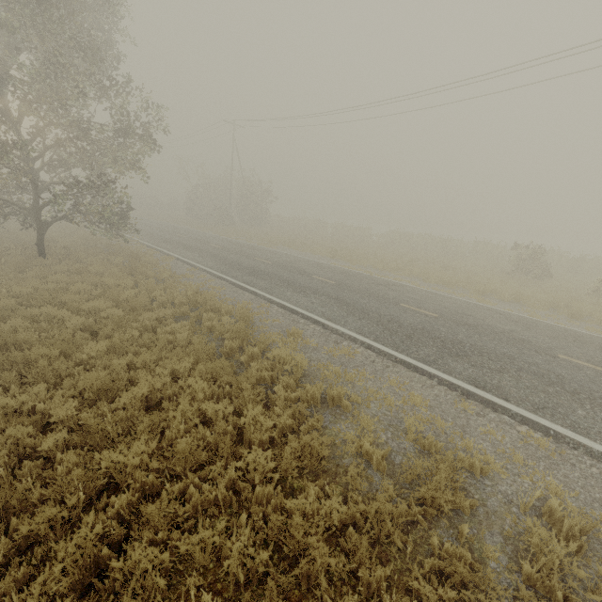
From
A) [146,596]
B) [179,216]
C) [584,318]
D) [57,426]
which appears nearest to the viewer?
[146,596]

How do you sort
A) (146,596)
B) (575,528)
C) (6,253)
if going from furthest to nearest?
(6,253), (575,528), (146,596)

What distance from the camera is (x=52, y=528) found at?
386 cm

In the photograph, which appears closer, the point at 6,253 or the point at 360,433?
the point at 360,433

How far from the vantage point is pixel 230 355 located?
26.1 ft

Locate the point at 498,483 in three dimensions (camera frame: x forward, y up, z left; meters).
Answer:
(4.70, -2.84, -3.08)

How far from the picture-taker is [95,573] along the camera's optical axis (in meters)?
3.40

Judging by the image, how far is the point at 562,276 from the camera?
1955 cm

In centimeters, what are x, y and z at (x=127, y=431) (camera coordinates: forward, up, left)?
(532, -230, 307)

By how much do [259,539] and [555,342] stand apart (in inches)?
403

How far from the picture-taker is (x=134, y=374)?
663cm

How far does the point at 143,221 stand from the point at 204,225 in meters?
7.14

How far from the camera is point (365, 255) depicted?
21.9 meters

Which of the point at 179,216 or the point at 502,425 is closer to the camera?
the point at 502,425

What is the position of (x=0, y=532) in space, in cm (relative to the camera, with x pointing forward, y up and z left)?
(356, -274, 355)

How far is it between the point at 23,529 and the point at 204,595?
7.03 ft

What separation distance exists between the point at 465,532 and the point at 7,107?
67.8ft

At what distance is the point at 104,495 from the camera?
4086mm

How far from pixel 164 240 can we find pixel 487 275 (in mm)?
22963

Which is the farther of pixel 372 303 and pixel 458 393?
pixel 372 303

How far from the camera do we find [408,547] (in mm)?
3525

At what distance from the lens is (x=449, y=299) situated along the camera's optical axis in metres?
13.2
